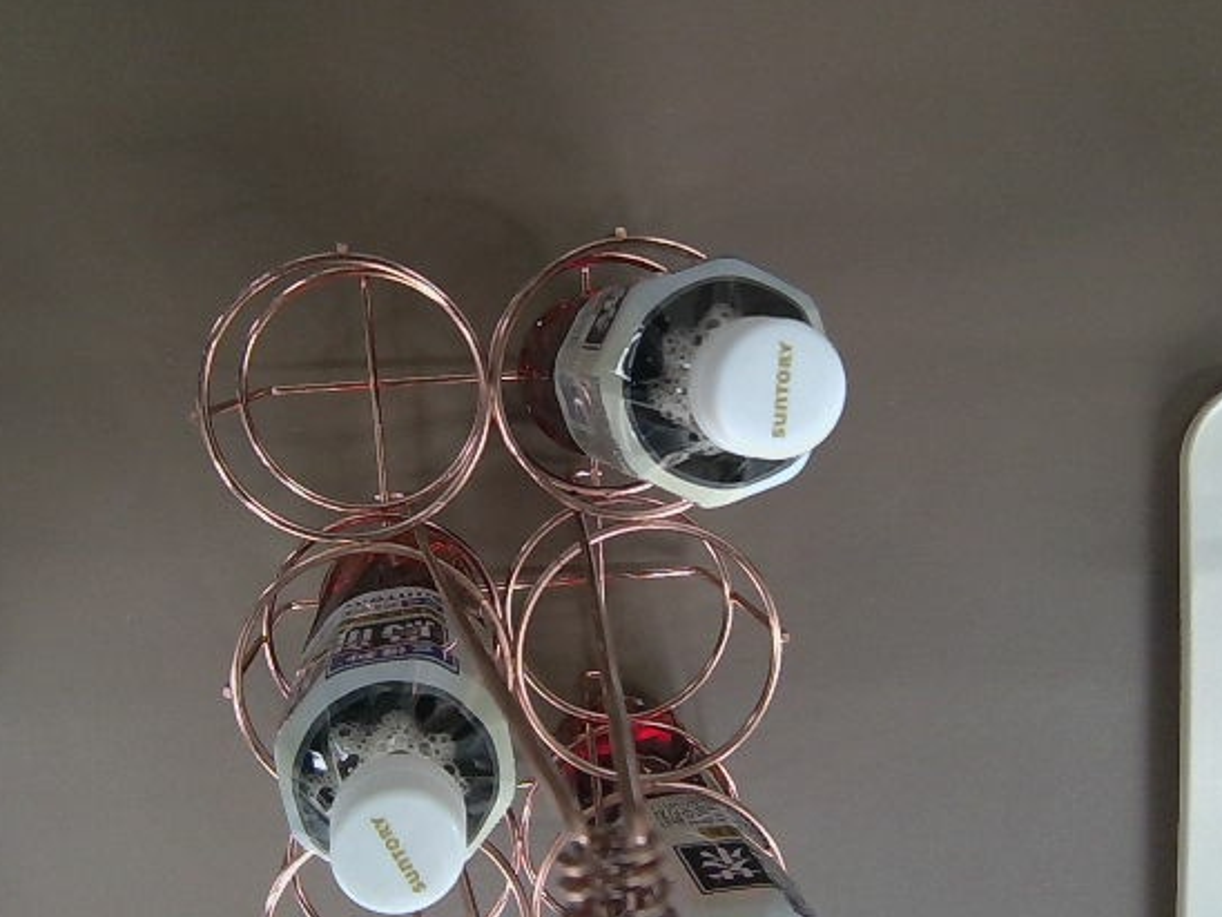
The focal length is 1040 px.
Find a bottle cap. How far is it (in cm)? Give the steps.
Location: (400, 813)
Edges: (399, 753), (399, 913)
Apparent span = 913 - 753 = 160 px
Actual span: about 3.4 cm
Distance from the camera = focal length * actual span / apparent span = 1040 * 3.4 / 160 = 22.1 cm
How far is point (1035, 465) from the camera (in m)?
0.443
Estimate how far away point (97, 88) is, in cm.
42.5
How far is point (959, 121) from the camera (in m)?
0.430
